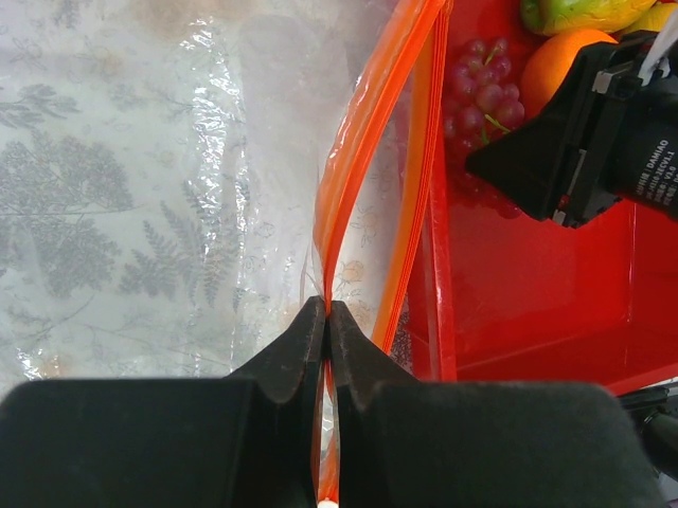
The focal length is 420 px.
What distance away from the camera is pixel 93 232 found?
0.273m

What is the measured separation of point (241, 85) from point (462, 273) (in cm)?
23.2

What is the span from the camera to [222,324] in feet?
1.013

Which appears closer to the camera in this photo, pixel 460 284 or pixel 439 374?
pixel 439 374

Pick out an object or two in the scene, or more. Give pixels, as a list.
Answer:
- zipper (349,191)

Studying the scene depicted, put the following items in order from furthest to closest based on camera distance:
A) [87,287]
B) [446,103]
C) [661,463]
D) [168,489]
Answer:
[661,463]
[446,103]
[87,287]
[168,489]

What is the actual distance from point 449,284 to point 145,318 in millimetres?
211

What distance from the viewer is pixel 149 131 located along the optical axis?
273 mm

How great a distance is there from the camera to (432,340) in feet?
0.924

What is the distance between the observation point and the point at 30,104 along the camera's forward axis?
0.824 ft

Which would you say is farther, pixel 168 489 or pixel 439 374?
pixel 439 374

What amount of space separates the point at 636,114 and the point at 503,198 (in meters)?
0.145

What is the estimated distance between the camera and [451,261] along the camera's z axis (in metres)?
0.354

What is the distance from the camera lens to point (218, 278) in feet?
0.991

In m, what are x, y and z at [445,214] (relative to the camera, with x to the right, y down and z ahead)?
(0.072, -0.027, 0.262)

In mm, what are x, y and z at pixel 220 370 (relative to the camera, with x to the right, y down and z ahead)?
(-83, 86, 313)

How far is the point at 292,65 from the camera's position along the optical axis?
0.965 ft

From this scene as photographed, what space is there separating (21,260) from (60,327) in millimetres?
50
